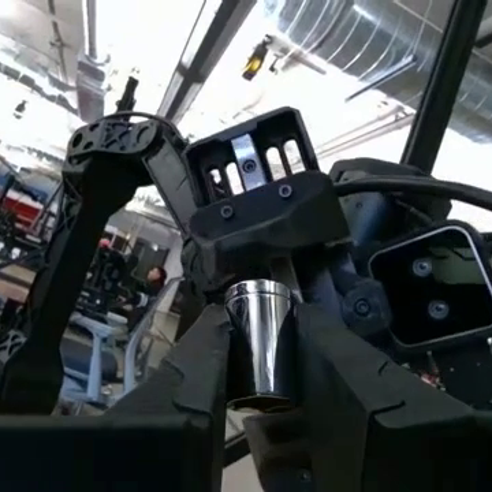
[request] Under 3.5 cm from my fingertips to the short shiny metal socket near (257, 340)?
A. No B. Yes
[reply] B. Yes
